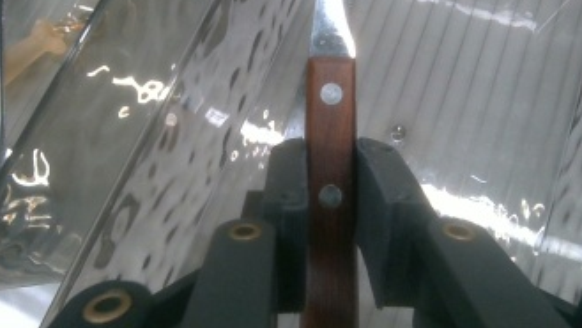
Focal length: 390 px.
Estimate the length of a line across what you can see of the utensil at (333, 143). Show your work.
True size: about 1.1 cm
Edge pixels: (308, 143), (352, 143)
Size in the image = 352 - 308 = 44 px
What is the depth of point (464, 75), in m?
0.19
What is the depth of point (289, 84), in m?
0.20
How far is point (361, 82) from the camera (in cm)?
19.8
